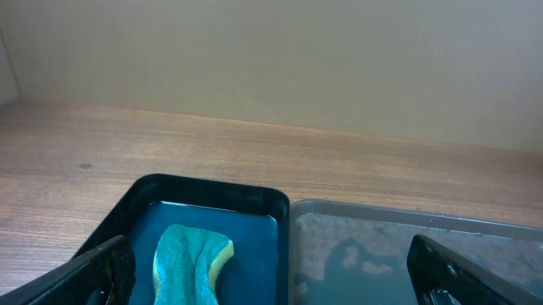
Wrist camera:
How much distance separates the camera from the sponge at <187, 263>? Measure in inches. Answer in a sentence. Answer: It's 9.7 inches away.
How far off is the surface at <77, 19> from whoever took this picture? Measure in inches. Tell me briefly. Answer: Roughly 19.6 inches.
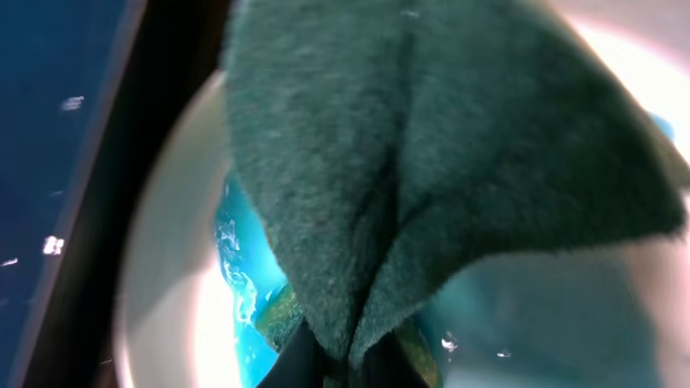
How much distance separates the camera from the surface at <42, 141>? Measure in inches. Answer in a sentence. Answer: It's 4.0 inches away.
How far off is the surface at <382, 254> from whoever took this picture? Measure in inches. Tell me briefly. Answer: Roughly 3.6 inches.
